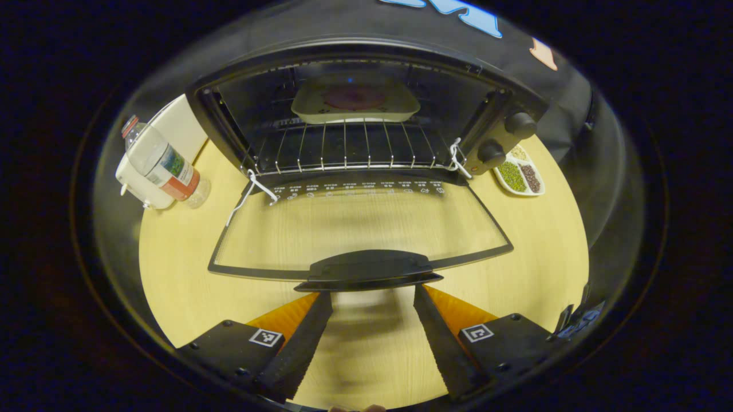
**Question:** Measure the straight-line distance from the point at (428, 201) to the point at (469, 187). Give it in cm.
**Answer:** Estimated: 7.7 cm.

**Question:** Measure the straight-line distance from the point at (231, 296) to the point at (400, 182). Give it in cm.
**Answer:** Estimated: 26.6 cm.

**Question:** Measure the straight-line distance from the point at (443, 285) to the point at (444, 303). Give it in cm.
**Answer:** Estimated: 8.0 cm.

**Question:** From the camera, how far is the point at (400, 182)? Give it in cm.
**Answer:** 22.3 cm or so.

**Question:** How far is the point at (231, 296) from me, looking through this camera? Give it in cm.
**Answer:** I'd estimate 15.0 cm.

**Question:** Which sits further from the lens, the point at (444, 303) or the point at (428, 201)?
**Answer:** The point at (428, 201) is further.

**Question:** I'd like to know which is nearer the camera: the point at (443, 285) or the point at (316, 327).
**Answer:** That would be the point at (316, 327).

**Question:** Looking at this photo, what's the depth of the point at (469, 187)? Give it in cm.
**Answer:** Approximately 23.2 cm.

